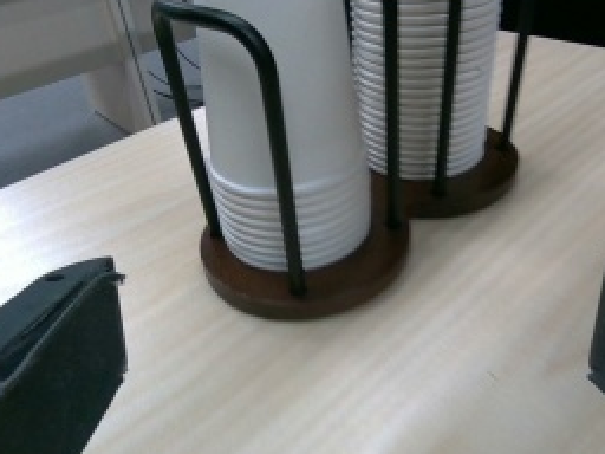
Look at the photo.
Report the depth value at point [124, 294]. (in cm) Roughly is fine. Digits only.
25
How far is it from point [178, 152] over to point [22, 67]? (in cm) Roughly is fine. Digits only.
111
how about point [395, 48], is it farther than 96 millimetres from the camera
yes
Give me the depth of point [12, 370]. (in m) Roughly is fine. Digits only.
0.06
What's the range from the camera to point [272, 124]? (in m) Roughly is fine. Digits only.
0.17
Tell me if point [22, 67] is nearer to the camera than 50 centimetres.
no
